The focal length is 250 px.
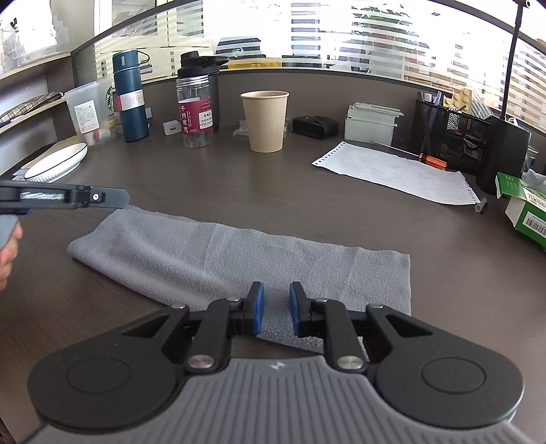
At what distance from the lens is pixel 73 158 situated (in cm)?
38.9

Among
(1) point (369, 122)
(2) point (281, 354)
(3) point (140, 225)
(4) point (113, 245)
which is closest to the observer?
(2) point (281, 354)

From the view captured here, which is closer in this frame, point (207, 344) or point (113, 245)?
point (207, 344)

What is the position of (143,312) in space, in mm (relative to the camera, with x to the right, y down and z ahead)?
(-96, 61, 160)

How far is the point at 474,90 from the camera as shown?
0.344m

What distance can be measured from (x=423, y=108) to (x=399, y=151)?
9.7 centimetres

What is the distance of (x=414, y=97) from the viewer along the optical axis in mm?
411

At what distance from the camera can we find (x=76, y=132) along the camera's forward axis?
19.45 inches

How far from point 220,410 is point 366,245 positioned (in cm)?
19.7

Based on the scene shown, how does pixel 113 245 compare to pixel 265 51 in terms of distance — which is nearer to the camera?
pixel 113 245

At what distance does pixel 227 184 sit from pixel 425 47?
1.558 feet

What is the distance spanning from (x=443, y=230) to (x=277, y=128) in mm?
280

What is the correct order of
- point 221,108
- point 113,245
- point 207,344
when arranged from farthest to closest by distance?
point 221,108 → point 113,245 → point 207,344

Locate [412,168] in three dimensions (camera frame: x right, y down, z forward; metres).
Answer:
(0.216, -0.094, 0.352)

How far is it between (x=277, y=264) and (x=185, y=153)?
1.046 ft

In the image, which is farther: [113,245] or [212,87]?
[212,87]

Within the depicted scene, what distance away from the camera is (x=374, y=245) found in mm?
215

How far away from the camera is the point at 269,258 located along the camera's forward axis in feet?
0.669

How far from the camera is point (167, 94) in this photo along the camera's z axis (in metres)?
0.555

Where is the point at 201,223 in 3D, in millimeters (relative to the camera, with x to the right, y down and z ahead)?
(-73, -4, 246)

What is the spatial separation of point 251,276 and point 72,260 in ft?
0.636

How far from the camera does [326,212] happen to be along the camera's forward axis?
0.839ft

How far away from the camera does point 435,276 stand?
180 mm
